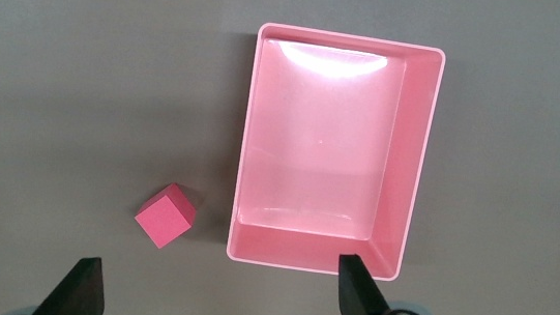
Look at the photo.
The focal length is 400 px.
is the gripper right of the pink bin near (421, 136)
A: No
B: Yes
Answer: A
